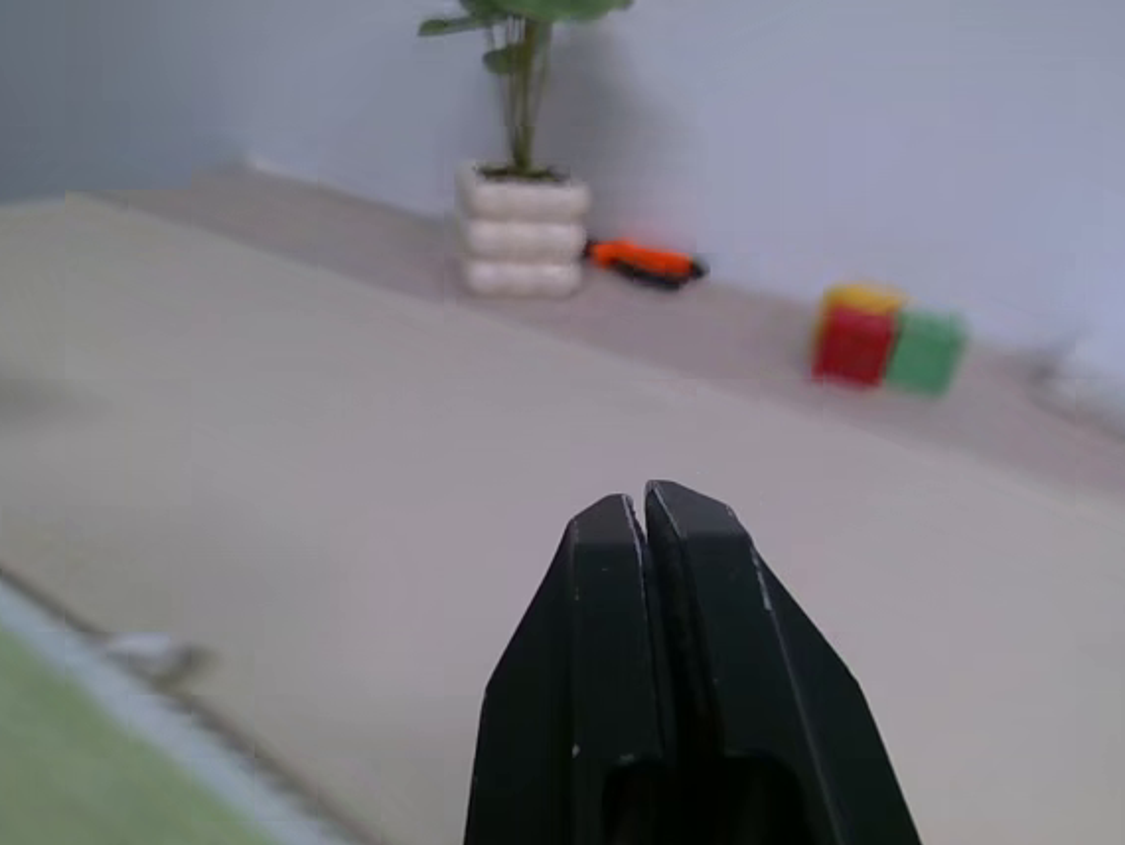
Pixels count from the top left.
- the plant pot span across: 0.088 m.
